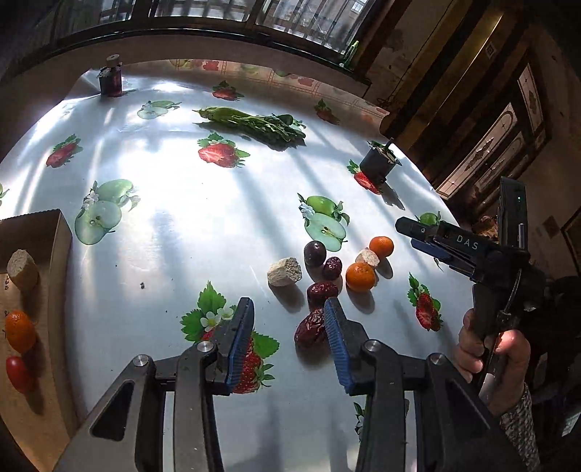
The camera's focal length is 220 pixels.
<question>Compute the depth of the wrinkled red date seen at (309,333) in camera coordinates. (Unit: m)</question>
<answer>0.169 m</answer>
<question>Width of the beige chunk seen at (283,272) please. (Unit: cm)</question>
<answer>3.1 cm</answer>
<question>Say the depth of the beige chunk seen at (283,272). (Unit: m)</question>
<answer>0.189 m</answer>
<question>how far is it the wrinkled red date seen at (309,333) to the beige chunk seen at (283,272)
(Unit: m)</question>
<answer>0.056 m</answer>
